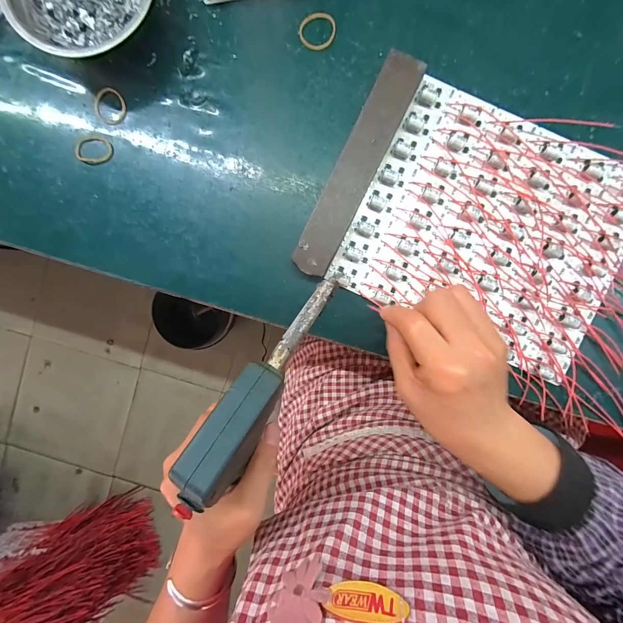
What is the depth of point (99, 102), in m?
0.278
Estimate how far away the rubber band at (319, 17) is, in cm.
27.2
